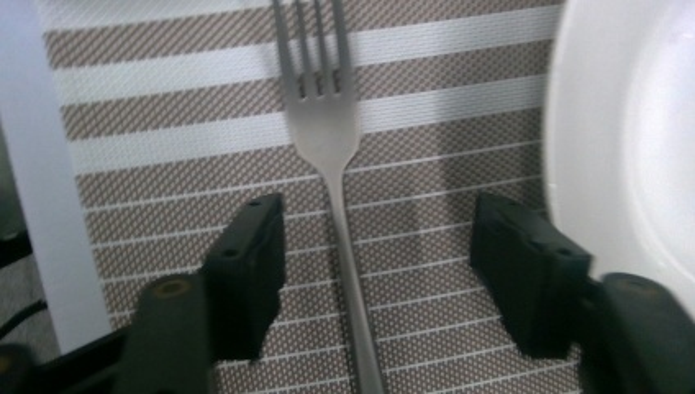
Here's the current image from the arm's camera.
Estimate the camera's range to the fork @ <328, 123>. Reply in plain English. From the viewpoint of this photo, the fork @ <328, 123> is 12.2 centimeters away.
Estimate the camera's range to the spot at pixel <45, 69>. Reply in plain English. From the viewpoint of this photo, the spot at pixel <45, 69> is 11.4 centimeters away.
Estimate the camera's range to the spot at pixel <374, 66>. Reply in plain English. From the viewpoint of this photo, the spot at pixel <374, 66> is 12.3 centimeters away.
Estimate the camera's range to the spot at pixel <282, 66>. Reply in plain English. From the viewpoint of this photo, the spot at pixel <282, 66> is 11.8 centimeters away.
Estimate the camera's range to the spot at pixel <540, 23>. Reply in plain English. From the viewpoint of this photo, the spot at pixel <540, 23> is 12.6 centimeters away.
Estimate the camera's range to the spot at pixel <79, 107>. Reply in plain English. From the viewpoint of this photo, the spot at pixel <79, 107> is 11.6 centimeters away.
